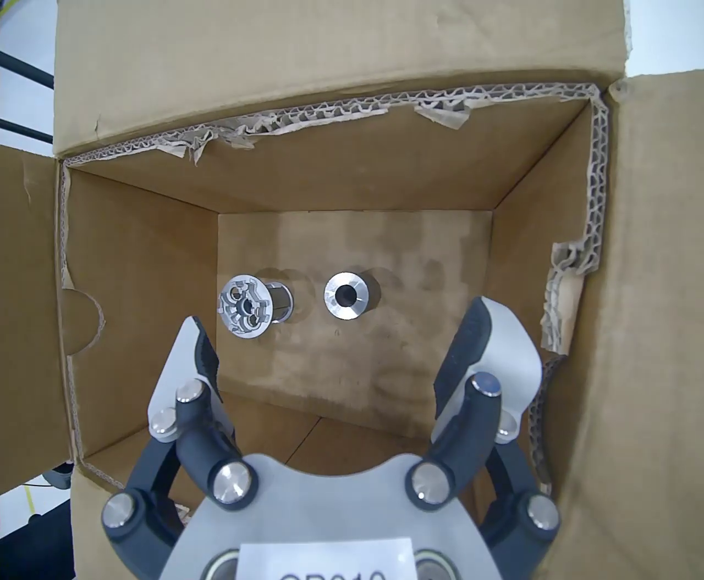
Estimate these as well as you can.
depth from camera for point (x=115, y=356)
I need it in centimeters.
21.4 cm from the camera.
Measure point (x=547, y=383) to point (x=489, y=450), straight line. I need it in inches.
Around 2.8 in.
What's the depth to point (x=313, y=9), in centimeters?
9.4 cm or so.
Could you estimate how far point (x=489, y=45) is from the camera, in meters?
Roughly 0.080 m.
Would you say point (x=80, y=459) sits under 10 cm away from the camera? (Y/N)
N
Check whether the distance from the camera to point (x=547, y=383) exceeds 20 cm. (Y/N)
N
